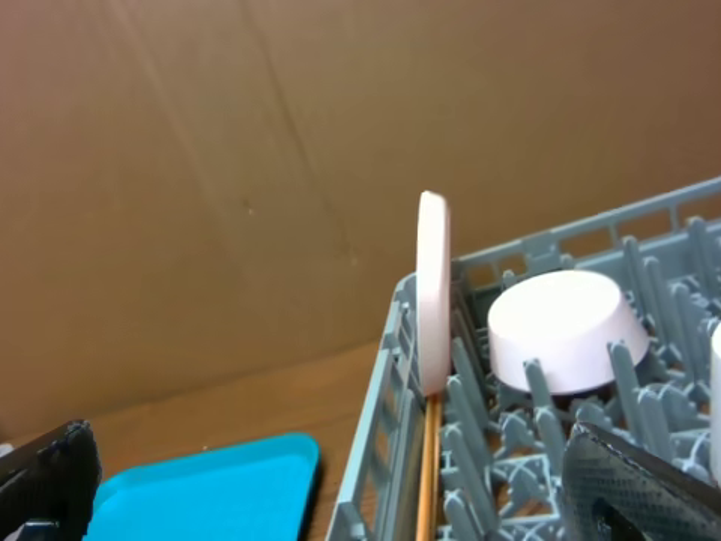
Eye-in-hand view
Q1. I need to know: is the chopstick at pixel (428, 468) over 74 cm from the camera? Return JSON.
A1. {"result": false}

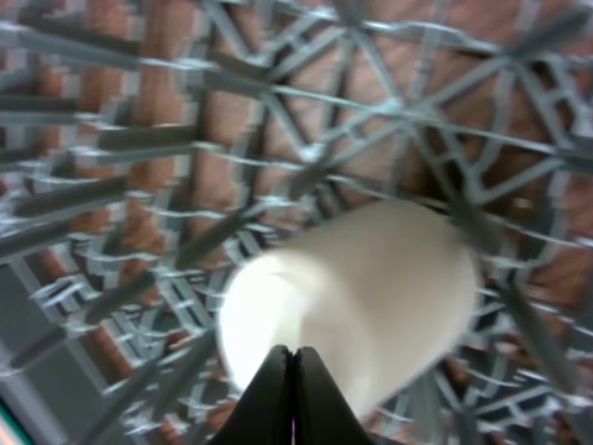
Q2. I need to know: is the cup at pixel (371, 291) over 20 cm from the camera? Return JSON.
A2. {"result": false}

